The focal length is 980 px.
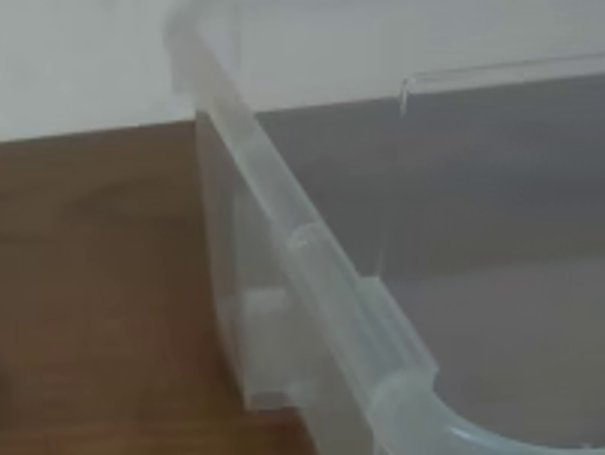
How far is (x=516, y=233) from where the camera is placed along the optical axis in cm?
45.4

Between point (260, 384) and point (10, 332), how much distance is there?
114 millimetres

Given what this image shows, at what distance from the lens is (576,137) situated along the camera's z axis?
439 millimetres

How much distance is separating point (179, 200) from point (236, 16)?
0.583ft

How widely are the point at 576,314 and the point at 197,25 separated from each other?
0.651 feet

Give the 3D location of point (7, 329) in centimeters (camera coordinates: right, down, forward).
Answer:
(-12.9, 4.5, 41.4)

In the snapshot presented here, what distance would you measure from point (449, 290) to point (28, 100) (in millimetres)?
277

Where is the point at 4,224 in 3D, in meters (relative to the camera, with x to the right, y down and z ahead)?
(-0.155, -0.002, 0.495)

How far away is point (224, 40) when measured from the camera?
14.18 inches

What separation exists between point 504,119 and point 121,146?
242 millimetres

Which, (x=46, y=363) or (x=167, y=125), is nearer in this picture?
(x=46, y=363)

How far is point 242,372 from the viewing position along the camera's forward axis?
38.2 cm

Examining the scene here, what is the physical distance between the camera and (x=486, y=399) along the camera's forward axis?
0.39 metres

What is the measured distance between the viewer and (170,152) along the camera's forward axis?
0.58 meters

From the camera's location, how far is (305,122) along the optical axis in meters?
0.40

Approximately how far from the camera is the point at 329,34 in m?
0.38

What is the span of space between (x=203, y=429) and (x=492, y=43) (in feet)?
0.60

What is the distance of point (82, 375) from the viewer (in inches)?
15.37

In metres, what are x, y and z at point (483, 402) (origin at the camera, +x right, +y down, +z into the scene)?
(0.063, 0.065, 0.384)
